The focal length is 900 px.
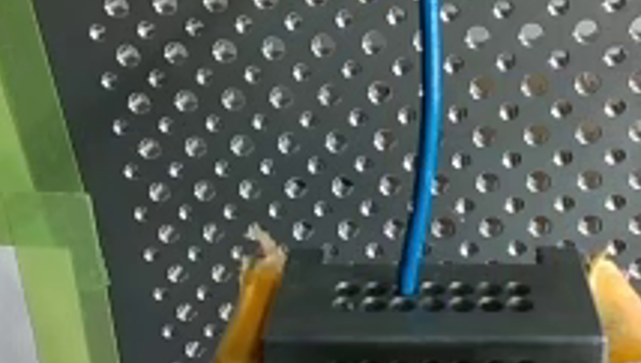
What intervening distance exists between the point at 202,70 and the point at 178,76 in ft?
0.034

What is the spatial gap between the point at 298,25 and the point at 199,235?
0.106 m

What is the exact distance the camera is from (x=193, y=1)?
35.3 cm

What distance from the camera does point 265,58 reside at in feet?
1.170

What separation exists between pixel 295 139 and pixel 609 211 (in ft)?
0.426

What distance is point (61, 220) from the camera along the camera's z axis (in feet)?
1.348

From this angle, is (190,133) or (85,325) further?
(85,325)

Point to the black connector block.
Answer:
(438,340)

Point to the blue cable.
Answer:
(432,55)

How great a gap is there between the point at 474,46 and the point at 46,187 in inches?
7.71

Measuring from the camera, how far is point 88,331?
0.434m

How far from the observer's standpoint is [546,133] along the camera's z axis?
0.345 metres

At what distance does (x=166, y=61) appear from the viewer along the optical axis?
0.367 metres

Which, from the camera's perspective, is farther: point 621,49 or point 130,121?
point 130,121

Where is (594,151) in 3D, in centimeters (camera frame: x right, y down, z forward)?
(10.6, -1.2, 34.1)

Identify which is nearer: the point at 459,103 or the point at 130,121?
the point at 459,103

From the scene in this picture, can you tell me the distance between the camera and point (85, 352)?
0.440 metres

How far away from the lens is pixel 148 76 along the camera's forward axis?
1.218 feet

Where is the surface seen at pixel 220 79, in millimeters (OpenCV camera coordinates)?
(-40, -41, 364)
